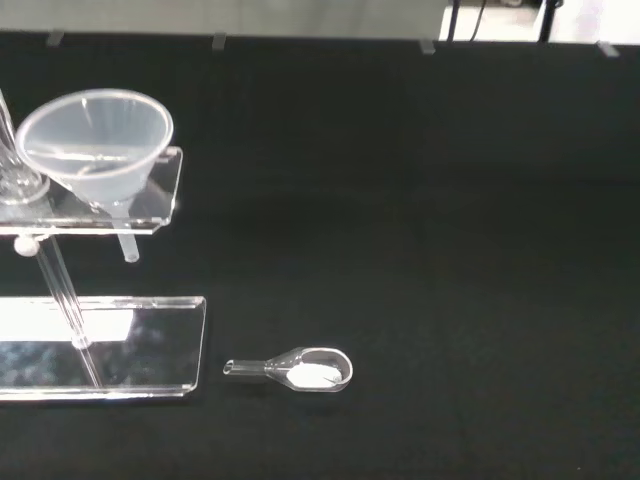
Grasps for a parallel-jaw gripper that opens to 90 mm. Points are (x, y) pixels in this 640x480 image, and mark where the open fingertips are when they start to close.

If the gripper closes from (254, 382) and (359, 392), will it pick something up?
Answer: No

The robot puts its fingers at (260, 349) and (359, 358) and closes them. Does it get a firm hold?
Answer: No

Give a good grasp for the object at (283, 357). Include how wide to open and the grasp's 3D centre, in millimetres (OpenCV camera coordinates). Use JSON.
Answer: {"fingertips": [[255, 364], [360, 374]], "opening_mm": 88, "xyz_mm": [-12, 108, 514]}

